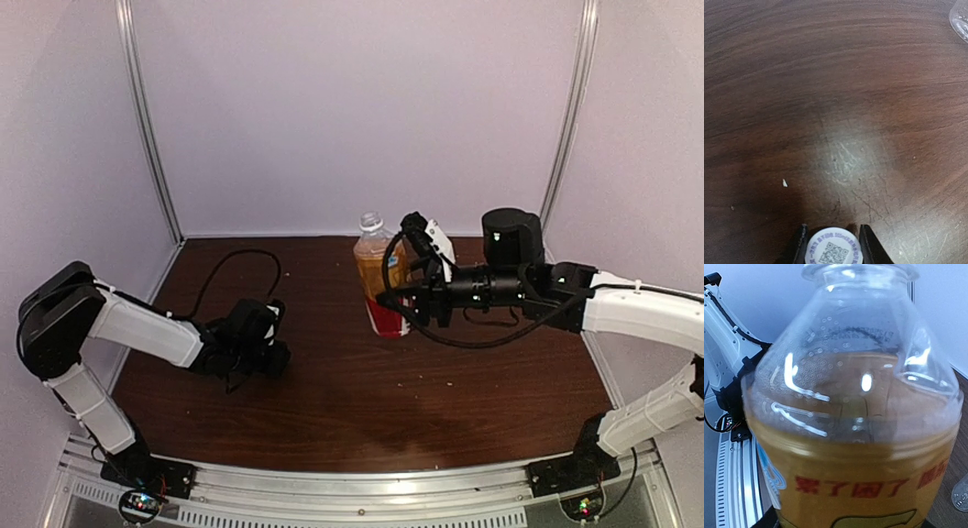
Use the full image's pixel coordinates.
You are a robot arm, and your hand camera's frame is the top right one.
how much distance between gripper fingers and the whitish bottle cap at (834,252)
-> 0.013 metres.
